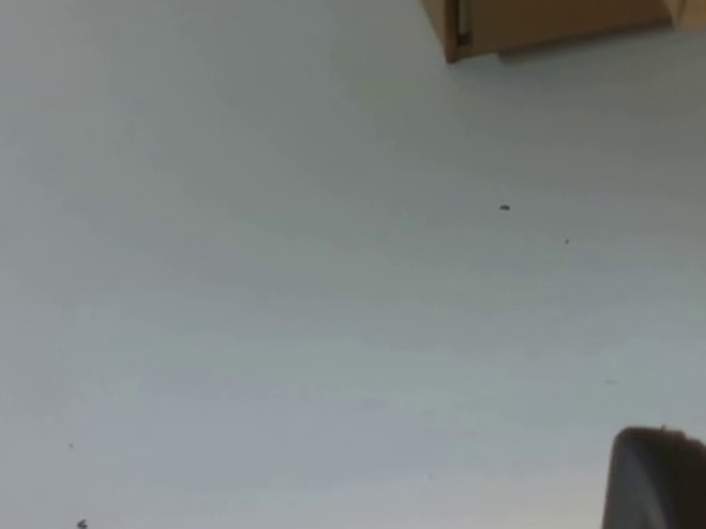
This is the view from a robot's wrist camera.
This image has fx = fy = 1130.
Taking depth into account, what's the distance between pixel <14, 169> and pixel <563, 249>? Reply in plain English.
Just about 18.2cm.
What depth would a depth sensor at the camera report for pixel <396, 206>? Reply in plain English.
34.0cm from the camera.
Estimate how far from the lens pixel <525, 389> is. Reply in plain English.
The depth is 28.2cm.
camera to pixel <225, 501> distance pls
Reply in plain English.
It's about 26.2cm away.
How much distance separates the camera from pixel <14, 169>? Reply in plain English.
Depth: 37.3cm.
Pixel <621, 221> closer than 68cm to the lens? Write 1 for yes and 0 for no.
1
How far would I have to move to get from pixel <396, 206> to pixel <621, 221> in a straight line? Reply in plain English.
That's roughly 6.3cm.
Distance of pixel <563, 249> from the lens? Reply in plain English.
That's 31.9cm.
